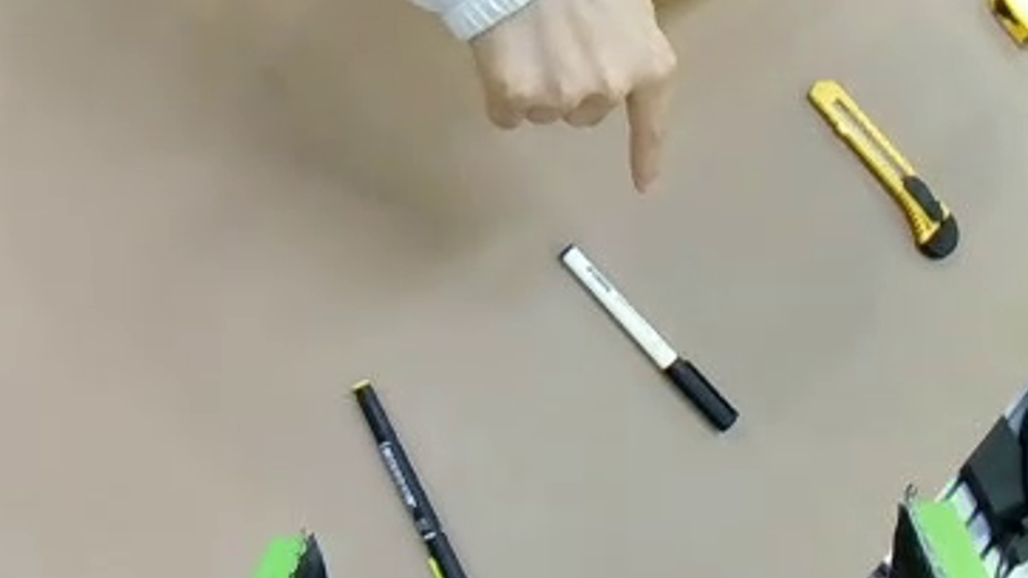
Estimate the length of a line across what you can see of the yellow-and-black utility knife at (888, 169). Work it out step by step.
True size ≈ 14.5 cm
Edge pixels: (823, 80), (950, 253)
Size in the image = √((950 − 823)² + (253 − 80)²) = 215 px
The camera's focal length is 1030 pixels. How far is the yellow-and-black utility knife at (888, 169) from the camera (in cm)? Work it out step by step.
Depth = focal length × true size ÷ size in the image = 1030 × 14.5 ÷ 215 = 69.5 cm
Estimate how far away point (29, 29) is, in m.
0.540
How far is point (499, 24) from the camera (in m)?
0.438
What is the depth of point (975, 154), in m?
0.698
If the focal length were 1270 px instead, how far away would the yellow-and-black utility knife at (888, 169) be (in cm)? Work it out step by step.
Depth = focal length × true size ÷ size in the image = 1270 × 14.5 ÷ 215 = 85.7 cm
